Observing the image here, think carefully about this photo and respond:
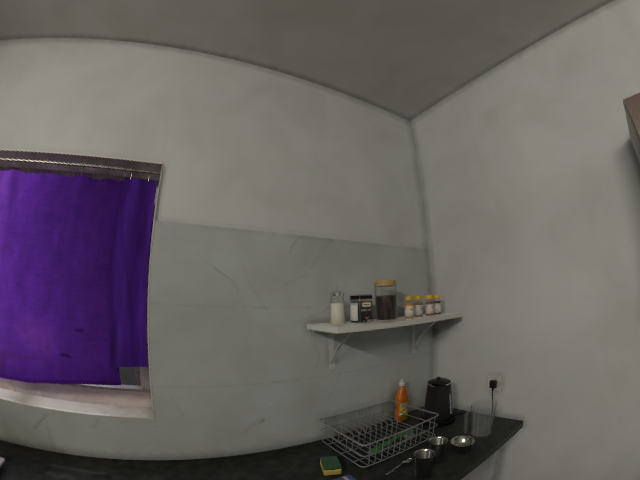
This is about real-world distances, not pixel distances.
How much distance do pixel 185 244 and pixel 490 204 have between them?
1409 mm

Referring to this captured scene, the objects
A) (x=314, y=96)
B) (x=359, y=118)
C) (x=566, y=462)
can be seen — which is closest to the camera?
(x=566, y=462)

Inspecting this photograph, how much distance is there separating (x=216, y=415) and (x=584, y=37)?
2324 millimetres

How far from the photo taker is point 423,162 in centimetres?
174.1

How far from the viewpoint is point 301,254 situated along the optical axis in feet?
4.103

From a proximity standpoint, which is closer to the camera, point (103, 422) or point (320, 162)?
point (103, 422)

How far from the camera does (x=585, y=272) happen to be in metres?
0.846

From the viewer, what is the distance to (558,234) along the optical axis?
0.975m

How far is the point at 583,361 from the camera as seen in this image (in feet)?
2.571

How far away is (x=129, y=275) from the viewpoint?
88.9cm

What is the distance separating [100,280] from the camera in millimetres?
863

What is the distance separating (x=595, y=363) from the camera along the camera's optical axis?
2.403 feet

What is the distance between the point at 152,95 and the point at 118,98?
0.522 ft

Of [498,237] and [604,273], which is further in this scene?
[498,237]

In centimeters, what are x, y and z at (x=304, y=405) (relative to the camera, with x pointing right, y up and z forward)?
(-6.6, -70.3, 111.1)

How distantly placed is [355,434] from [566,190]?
1414 millimetres

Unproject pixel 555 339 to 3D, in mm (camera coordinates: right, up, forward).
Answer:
(1010, -427, 924)

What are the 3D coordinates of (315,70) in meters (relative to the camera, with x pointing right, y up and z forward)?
(-0.024, 0.914, 1.403)

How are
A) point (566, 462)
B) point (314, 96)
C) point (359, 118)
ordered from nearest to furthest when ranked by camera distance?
point (566, 462) → point (314, 96) → point (359, 118)

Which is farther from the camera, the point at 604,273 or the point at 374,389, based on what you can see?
the point at 374,389

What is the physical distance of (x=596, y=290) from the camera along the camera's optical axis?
31.17 inches

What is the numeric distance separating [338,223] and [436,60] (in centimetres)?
103.1

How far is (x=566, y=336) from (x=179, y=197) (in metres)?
1.690
